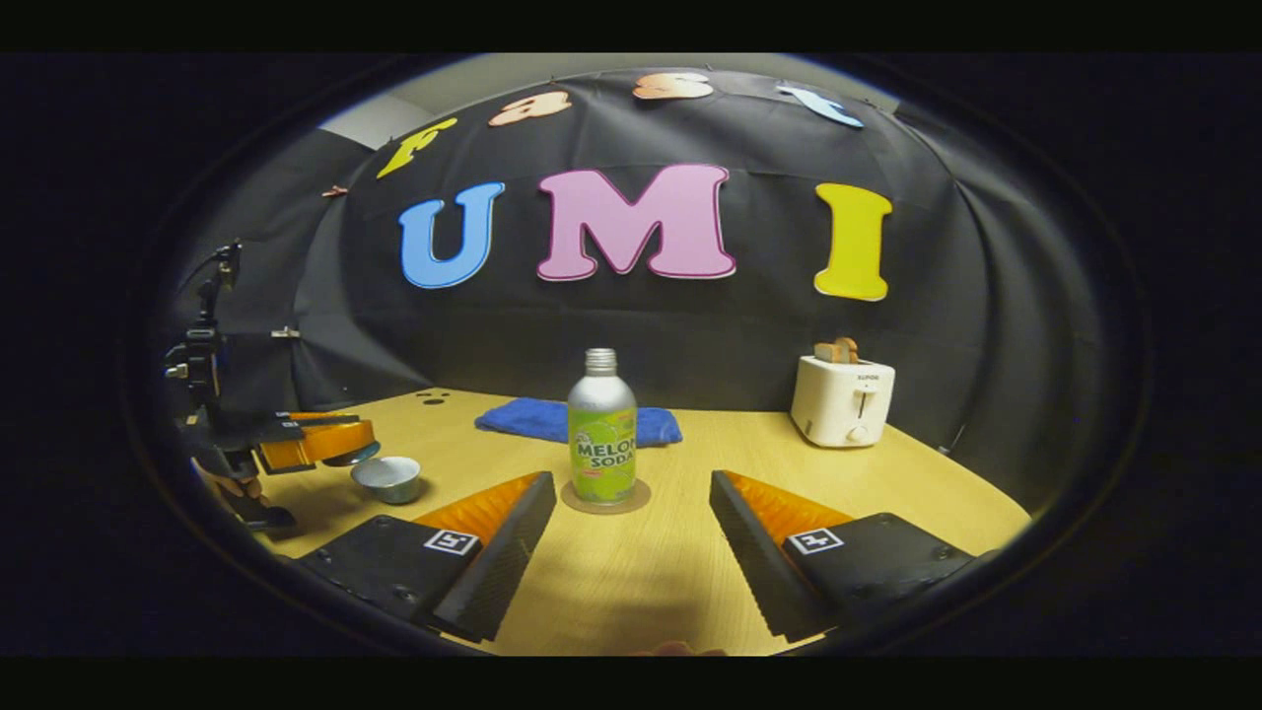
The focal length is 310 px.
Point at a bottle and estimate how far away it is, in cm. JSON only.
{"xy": [602, 400], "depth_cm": 27.4}
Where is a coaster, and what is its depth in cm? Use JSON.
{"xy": [637, 501], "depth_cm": 32.3}
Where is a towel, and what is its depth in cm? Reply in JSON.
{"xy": [527, 417], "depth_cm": 54.5}
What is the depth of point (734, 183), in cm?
49.5
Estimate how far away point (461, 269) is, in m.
0.607
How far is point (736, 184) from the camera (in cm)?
49.4
